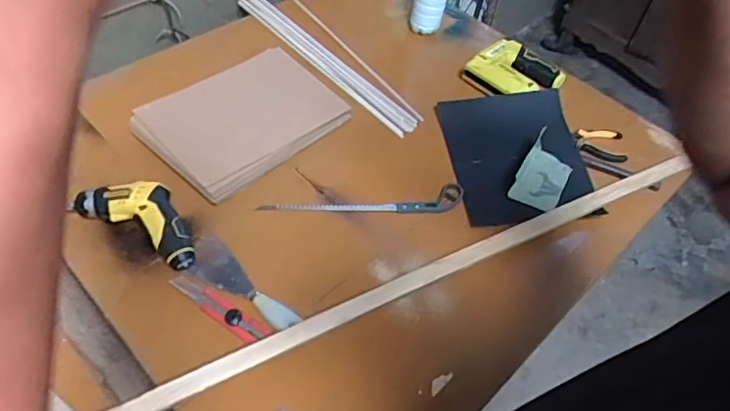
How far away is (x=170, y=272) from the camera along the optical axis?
0.763 m

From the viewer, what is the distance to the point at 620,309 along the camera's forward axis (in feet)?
5.720

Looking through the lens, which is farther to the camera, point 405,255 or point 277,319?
point 405,255

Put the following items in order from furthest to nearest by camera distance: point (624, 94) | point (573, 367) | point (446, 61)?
point (624, 94), point (573, 367), point (446, 61)

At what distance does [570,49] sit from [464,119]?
1753 millimetres

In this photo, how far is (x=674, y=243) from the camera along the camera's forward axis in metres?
1.924

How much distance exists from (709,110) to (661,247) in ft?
5.646

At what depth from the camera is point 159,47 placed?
111.7cm

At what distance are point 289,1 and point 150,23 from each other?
283 millimetres

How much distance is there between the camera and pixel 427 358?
2.442ft

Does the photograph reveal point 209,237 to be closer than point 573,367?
Yes

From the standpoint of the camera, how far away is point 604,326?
1722 millimetres

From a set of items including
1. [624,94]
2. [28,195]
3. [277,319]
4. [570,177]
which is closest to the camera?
[28,195]

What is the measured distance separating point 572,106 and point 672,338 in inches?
29.14

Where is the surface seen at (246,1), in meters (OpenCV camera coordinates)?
(-0.247, -0.423, 1.156)

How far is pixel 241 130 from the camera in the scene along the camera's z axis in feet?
2.929

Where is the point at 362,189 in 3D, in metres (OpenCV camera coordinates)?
(-0.005, -0.030, 1.054)

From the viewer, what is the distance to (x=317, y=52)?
43.21 inches

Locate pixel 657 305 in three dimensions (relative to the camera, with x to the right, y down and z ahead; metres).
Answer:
(0.915, 0.312, 1.744)

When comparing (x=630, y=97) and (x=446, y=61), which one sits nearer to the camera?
(x=446, y=61)

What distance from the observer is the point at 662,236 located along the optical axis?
1.944m

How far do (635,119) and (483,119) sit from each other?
0.963 feet

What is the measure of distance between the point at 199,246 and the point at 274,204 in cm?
13.5
